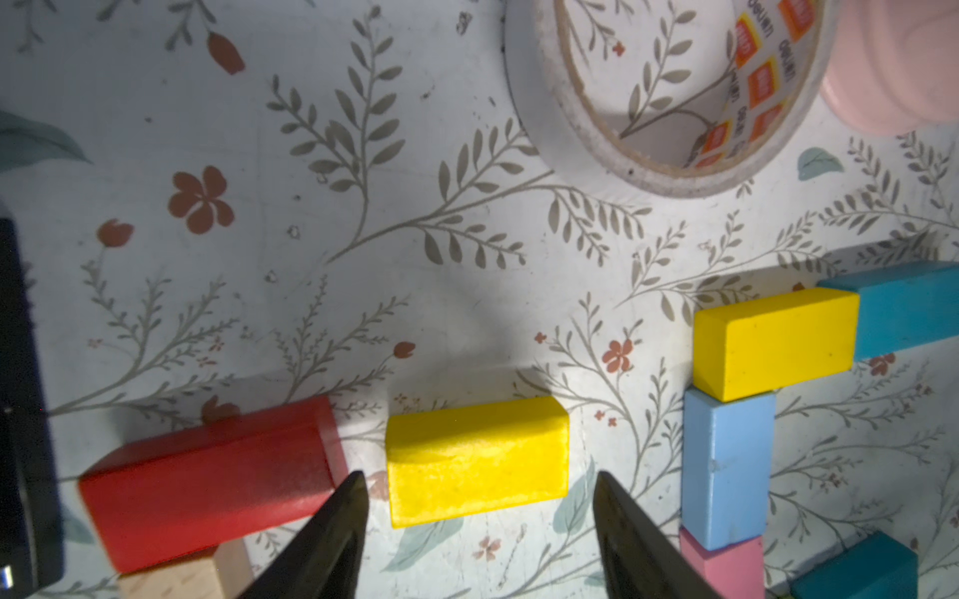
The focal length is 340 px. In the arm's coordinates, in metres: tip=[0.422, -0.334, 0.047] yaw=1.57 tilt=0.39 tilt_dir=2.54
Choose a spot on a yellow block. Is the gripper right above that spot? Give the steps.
Yellow block: pixel (477, 462)
Where the gripper would land: (472, 467)
Offset right in the picture: about 0.001 m
Offset up in the picture: about 0.001 m
Picture right, in the arm's axes = (cos(yaw), sin(yaw)) = (cos(1.57), sin(1.57)) = (0.001, 1.000)
Picture up, in the arm's axes = (-sin(yaw), cos(yaw)) = (-1.000, 0.001)
Move = offset right * picture right + offset up * picture up = 0.001 * (0.001, 1.000) + 0.001 * (-1.000, 0.001) = (-0.001, 0.001) m
Target = tip + move = (0.422, -0.334) + (-0.001, 0.001) = (0.421, -0.333) m
Length of the move = sqrt((-0.001)^2 + 0.001^2) = 0.001 m
Lined up (within 0.02 m)? 0.001 < 0.02, so yes
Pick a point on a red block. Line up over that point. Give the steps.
Red block: pixel (208, 493)
Where the gripper would land: (472, 467)
Offset right in the picture: about -0.074 m
Offset up in the picture: about 0.001 m
Picture right, in the arm's axes = (cos(yaw), sin(yaw)) = (cos(1.57), sin(1.57)) = (0.001, 1.000)
Picture up, in the arm's axes = (-sin(yaw), cos(yaw)) = (-1.000, 0.001)
Move = offset right * picture right + offset up * picture up = -0.074 * (0.001, 1.000) + 0.001 * (-1.000, 0.001) = (-0.001, -0.074) m
Target = tip + move = (0.422, -0.334) + (-0.001, -0.074) = (0.421, -0.408) m
Length of the move = sqrt((-0.001)^2 + (-0.074)^2) = 0.074 m
Lined up before moving (within 0.02 m)? 0.074 >= 0.02, so no
